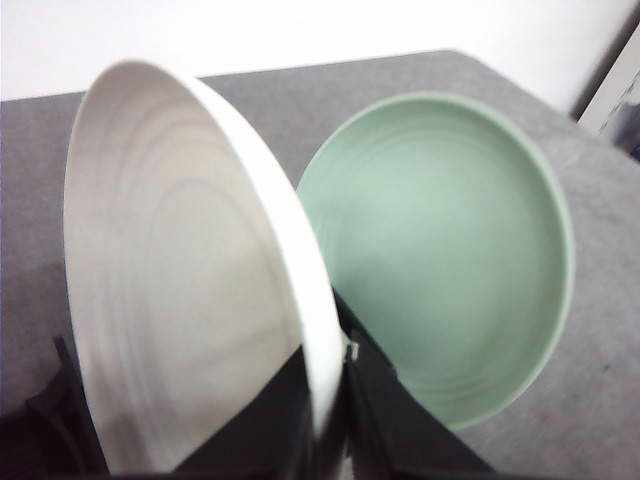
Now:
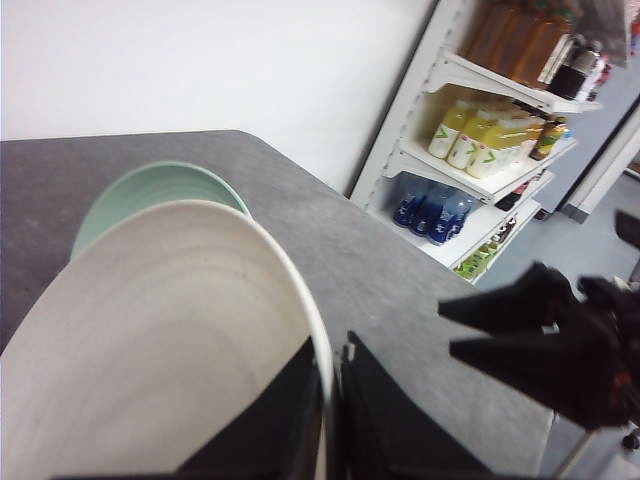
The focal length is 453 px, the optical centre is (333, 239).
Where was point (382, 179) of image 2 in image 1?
[621, 107]
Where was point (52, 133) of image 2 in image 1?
[259, 65]
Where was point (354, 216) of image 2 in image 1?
[608, 161]
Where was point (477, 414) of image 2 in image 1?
out of view
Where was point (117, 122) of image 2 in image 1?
[323, 48]
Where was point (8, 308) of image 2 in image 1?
hidden
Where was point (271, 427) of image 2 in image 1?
on the gripper
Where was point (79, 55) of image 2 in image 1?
out of view
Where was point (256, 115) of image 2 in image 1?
[475, 29]
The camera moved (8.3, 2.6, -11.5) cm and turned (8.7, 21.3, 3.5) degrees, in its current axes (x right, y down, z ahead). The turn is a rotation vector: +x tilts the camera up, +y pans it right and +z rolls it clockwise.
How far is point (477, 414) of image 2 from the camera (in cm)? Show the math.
Same point in image 1: out of view, so can't triangulate
Depth by eye: about 55.0 cm
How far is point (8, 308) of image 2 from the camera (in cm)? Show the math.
Same point in image 1: hidden, so can't triangulate
Depth by eye: about 41.9 cm
